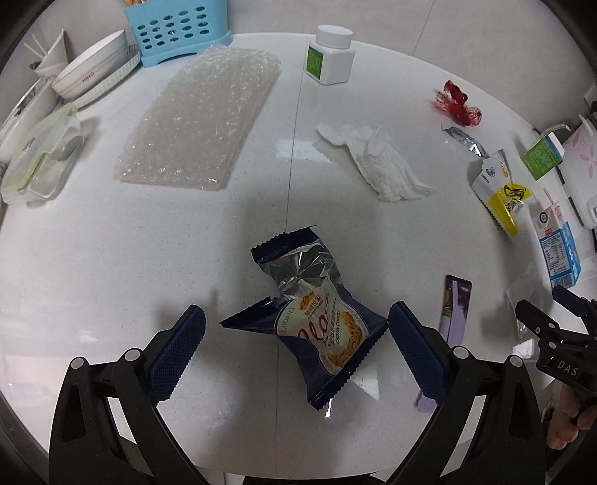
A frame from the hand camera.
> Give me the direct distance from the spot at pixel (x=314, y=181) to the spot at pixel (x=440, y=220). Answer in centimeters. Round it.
11
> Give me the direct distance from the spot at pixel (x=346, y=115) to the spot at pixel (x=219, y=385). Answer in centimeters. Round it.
24
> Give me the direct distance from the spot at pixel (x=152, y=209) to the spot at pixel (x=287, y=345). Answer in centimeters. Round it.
14
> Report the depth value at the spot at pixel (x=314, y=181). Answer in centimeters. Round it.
17
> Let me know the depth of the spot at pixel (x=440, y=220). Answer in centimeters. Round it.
16
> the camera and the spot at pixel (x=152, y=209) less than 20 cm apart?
Yes
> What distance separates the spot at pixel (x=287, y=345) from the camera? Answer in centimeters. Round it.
12
